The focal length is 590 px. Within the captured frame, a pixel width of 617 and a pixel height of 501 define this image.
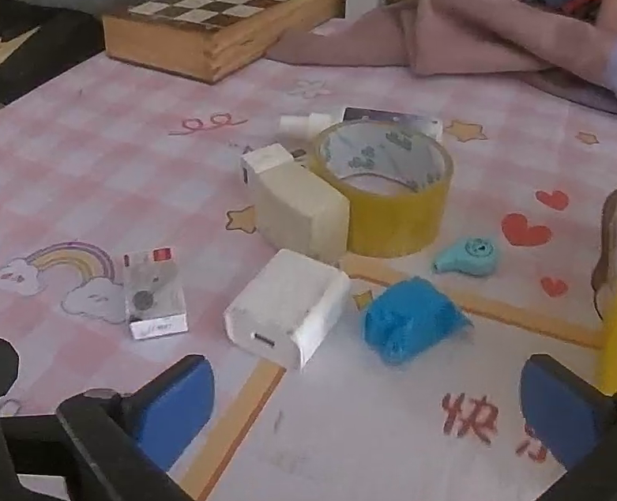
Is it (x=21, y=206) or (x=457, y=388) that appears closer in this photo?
(x=457, y=388)

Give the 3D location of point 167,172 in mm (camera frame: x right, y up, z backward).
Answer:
(-102, 55, -414)

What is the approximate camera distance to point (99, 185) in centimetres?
40.2

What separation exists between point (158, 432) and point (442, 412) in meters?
0.191

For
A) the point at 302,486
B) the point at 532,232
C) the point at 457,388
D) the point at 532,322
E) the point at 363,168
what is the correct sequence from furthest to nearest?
1. the point at 363,168
2. the point at 532,232
3. the point at 532,322
4. the point at 457,388
5. the point at 302,486

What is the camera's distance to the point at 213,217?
37.5 centimetres

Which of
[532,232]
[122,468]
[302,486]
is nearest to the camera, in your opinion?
[122,468]

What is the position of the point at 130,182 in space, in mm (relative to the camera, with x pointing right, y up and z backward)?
(-127, 47, -404)

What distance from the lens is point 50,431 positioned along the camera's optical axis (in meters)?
0.081

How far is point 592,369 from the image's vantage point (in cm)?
28.2

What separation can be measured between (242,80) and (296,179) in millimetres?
229

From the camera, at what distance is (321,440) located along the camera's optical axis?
0.844 ft

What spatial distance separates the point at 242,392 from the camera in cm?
27.8

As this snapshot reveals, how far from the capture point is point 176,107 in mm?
486

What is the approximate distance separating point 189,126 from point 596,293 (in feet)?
1.074

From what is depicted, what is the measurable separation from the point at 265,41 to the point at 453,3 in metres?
0.190

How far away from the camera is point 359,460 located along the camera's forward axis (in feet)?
0.818

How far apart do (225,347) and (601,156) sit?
1.120ft

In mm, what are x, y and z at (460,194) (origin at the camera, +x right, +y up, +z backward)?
(104, 38, -396)

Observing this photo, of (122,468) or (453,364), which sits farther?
(453,364)

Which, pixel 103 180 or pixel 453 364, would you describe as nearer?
pixel 453 364

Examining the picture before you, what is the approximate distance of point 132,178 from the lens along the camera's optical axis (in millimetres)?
409
